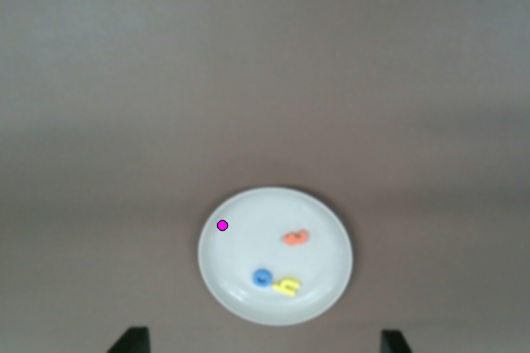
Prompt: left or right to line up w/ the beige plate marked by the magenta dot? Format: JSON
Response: {"answer": "left"}

